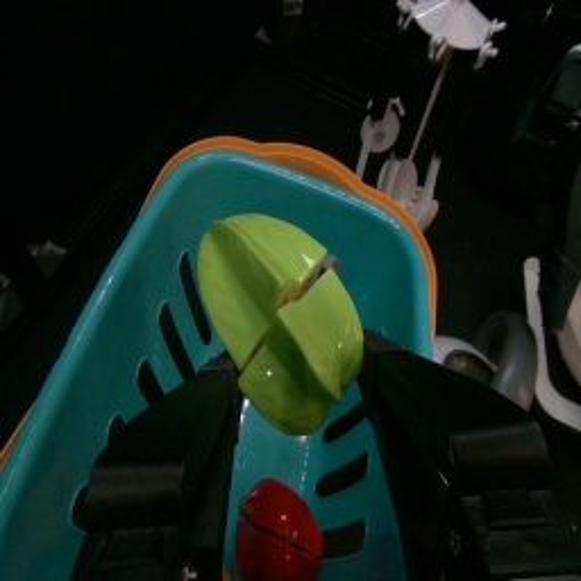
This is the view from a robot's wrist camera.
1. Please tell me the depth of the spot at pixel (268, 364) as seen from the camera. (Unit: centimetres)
That's 11.0 cm.
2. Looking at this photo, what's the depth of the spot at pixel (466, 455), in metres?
It's about 0.072 m away.
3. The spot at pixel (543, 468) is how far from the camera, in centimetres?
Close to 7.2 cm.
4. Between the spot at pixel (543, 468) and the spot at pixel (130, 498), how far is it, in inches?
Roughly 3.3 in in a straight line.
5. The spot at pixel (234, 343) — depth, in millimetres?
About 113 mm.
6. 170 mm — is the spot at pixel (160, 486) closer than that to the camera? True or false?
true
